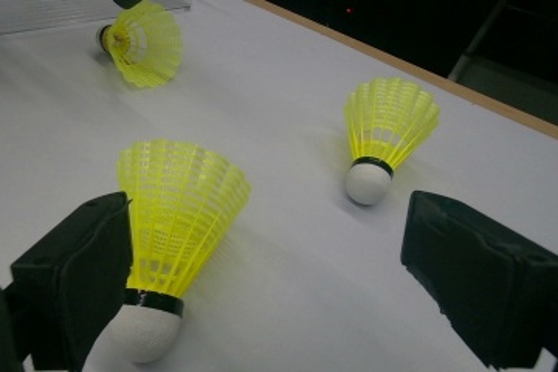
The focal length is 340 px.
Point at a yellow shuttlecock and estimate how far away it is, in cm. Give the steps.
Location: (186, 189)
Endpoints: (178, 326), (185, 143)
Size in pixels = √((185 - 178)² + (326 - 143)²) = 183 px
Physical size ≈ 7.3 cm
Distance = focal length · physical size / size in pixels = 340 · 7.3 / 183 = 13.6 cm
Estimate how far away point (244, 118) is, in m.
0.270
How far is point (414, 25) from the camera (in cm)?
141.2
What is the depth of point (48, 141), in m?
0.217
